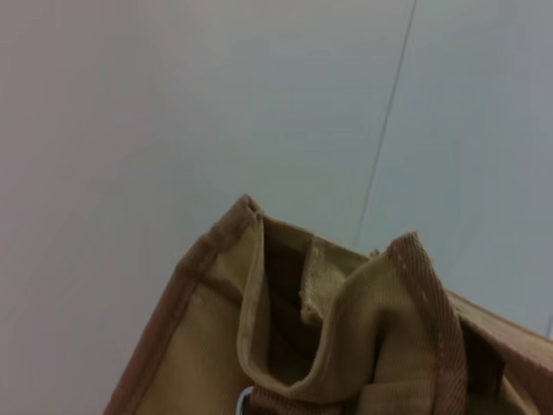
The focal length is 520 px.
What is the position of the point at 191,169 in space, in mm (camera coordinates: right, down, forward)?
(-77, -40, 512)

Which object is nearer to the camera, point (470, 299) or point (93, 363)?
point (93, 363)

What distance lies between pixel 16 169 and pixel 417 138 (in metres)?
0.433

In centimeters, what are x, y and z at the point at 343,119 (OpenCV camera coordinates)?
(8.0, -9.9, 58.0)

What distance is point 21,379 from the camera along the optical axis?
46.1 cm

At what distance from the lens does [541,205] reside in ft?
2.448

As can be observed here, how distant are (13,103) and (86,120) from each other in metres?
0.062

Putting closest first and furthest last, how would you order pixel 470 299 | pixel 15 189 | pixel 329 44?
pixel 15 189 → pixel 329 44 → pixel 470 299

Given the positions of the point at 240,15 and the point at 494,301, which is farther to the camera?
the point at 494,301

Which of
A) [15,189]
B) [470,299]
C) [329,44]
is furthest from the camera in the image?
[470,299]

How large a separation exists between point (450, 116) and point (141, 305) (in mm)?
429

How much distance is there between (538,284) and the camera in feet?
2.497

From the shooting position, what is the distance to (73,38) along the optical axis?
482 mm

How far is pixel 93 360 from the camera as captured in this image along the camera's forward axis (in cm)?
48.2

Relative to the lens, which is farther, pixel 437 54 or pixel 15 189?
pixel 437 54

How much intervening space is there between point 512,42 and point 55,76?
56.0cm

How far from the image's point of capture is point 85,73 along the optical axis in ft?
1.586

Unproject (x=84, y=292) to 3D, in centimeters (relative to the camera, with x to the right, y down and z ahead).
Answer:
(-16.8, 7.5, 47.9)

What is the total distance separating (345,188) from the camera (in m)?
0.586

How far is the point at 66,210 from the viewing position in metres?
0.473

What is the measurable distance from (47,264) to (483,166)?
0.529 metres

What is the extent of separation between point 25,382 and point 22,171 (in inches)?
7.24

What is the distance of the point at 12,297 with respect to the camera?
458 mm
